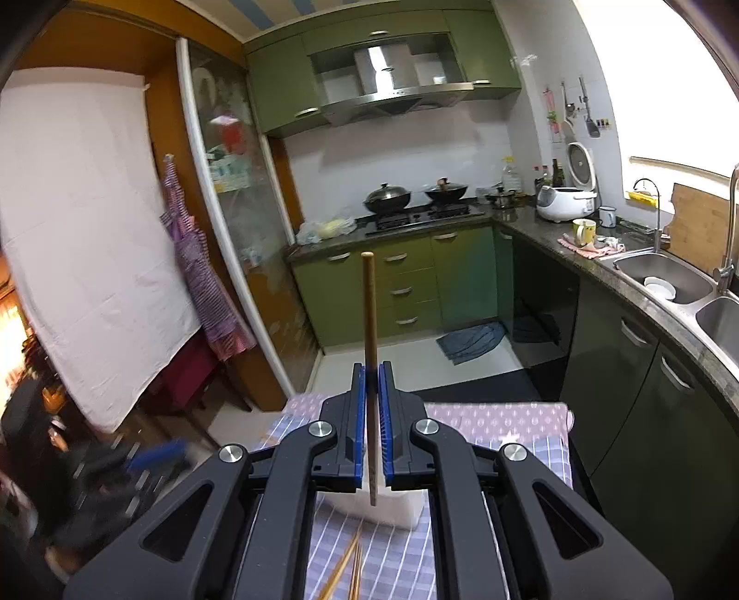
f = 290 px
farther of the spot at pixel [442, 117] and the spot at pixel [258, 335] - the spot at pixel [442, 117]
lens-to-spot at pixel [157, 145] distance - 0.94 metres
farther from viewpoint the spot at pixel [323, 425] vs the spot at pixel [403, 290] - the spot at pixel [403, 290]
